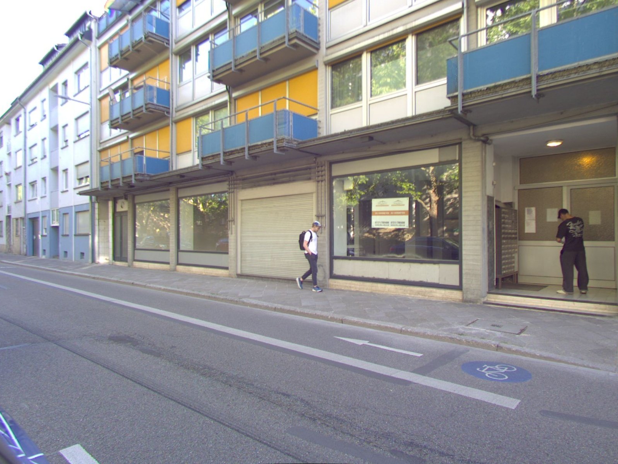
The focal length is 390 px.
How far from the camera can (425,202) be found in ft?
49.1

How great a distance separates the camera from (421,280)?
8740 mm

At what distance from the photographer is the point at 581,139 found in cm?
807

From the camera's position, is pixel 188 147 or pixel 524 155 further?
pixel 188 147

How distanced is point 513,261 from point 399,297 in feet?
10.4

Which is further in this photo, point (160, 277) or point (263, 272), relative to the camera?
point (160, 277)

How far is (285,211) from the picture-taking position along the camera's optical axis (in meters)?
11.6

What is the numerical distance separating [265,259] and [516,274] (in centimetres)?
700

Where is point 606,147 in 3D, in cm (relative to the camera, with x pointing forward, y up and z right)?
(840, 178, 651)

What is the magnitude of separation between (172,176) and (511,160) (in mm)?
10976

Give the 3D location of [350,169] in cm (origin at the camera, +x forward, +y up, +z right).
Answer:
(1001, 158, 109)

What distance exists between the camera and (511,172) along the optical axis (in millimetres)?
9485

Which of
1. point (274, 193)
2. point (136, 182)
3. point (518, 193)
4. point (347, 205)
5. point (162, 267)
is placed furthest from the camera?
point (162, 267)

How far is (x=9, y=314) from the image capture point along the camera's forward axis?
7.92 meters

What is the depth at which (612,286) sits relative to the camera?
8304mm

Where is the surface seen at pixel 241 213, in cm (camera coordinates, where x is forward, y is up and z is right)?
(1300, 60, -226)

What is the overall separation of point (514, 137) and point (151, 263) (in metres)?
14.8

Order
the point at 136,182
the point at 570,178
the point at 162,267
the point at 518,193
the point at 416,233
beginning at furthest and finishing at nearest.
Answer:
1. the point at 162,267
2. the point at 136,182
3. the point at 416,233
4. the point at 518,193
5. the point at 570,178

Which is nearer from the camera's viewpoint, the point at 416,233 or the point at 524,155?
the point at 524,155

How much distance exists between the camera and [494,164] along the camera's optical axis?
27.0ft

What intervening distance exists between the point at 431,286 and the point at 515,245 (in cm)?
271

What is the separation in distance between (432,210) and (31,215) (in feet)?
98.8

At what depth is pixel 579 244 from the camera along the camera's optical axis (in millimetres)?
7551
